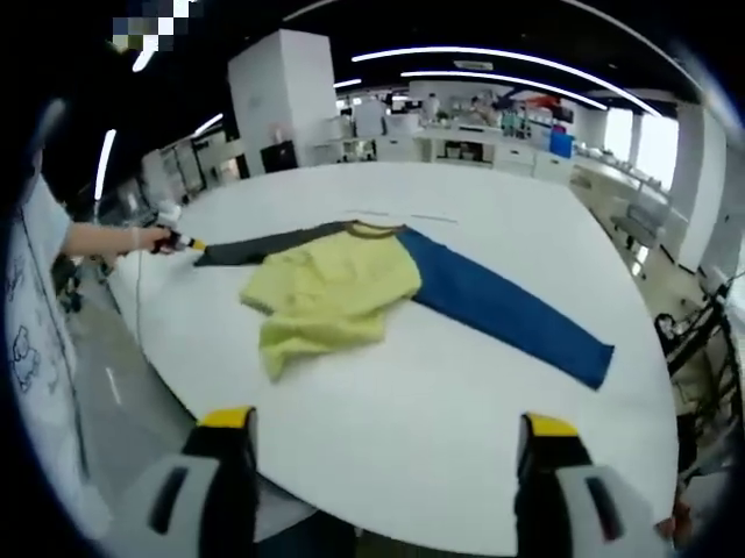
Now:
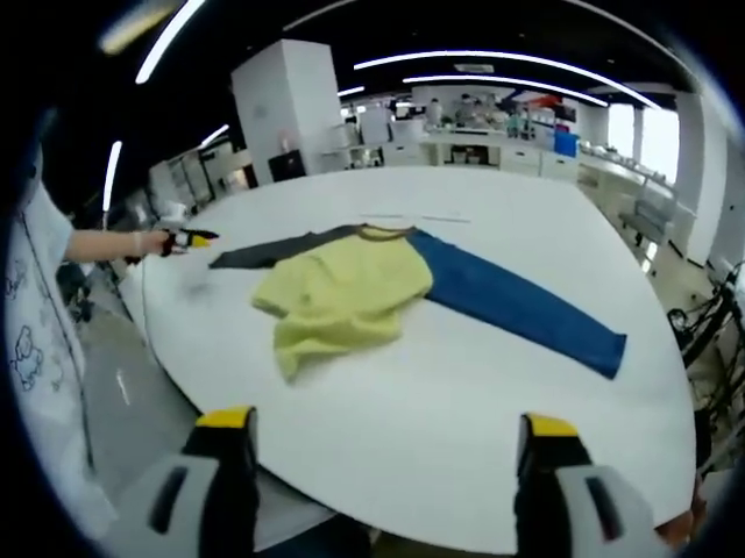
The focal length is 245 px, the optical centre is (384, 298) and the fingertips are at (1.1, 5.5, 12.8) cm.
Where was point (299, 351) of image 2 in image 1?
[284, 349]
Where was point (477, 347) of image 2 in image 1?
[462, 352]
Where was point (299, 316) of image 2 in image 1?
[285, 315]
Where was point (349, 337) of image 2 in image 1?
[334, 337]
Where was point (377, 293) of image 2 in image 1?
[365, 293]
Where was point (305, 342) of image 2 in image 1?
[290, 341]
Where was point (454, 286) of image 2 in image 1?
[442, 288]
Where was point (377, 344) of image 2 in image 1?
[362, 345]
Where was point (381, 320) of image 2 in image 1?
[366, 321]
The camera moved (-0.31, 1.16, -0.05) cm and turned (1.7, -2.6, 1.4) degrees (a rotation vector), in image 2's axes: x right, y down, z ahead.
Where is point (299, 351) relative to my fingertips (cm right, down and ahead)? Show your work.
Same point in image 1: (284, 349)
Lens distortion: small
Without the rotation = (284, 349) rotated by (-1.7, 2.6, -1.4) degrees = (297, 358)
Parallax in y = 358 - 351 = 7 px, too small to triangulate
Depth: about 28.5 cm
Right of the camera: about -10.5 cm
Down from the camera: about 6.5 cm
From the fingertips = (right, down, depth) - fingertips = (-10.5, 6.5, 28.5) - (1.1, 5.5, 12.8) = (-11.6, 1.0, 15.7) cm
Between the fingers? no
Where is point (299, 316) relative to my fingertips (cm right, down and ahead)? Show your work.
Same point in image 1: (285, 315)
Lens distortion: small
Without the rotation = (285, 315) rotated by (-1.7, 2.6, -1.4) degrees = (298, 324)
Parallax in y = 324 - 316 = 8 px, too small to triangulate
Depth: about 31.0 cm
Right of the camera: about -11.2 cm
Down from the camera: about 2.4 cm
From the fingertips = (right, down, depth) - fingertips = (-11.2, 2.4, 31.0) - (1.1, 5.5, 12.8) = (-12.3, -3.1, 18.2) cm
Between the fingers? no
